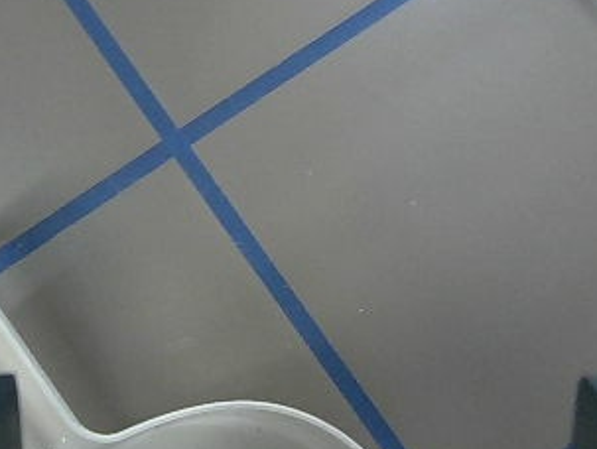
Question: distance from camera to the spot at pixel (56, 95)? Use a full sentence.
Answer: Relative to the camera, the spot at pixel (56, 95) sits at a depth of 43.9 centimetres.

Question: What's the distance from my viewpoint to the spot at pixel (284, 28)? Use a full sentence.
Answer: The distance from the camera to the spot at pixel (284, 28) is 46.6 centimetres.

Question: distance camera the spot at pixel (560, 436)
Use a full sentence.
Answer: Measured from the camera, the spot at pixel (560, 436) is 46.0 centimetres away.

Question: How far back from the lens is the spot at pixel (473, 343)? Use a full sentence.
Answer: The camera is separated from the spot at pixel (473, 343) by 45.7 centimetres.

Question: How far away does the spot at pixel (166, 56) sit from the point where this was shot? Use a full sentence.
Answer: The spot at pixel (166, 56) sits 45.3 centimetres from the camera.

